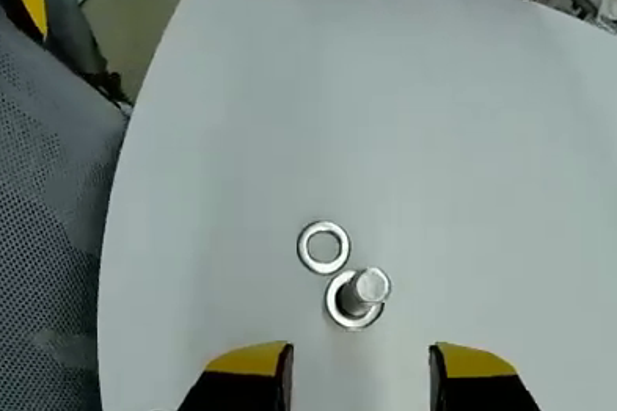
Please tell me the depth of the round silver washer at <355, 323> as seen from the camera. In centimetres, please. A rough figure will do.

It's roughly 20 cm from the lens.

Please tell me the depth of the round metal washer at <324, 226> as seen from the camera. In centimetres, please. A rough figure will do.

It's roughly 23 cm from the lens.

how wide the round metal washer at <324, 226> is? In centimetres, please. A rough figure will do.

4 cm

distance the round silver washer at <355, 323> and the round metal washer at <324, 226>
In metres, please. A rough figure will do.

Approximately 0.07 m.

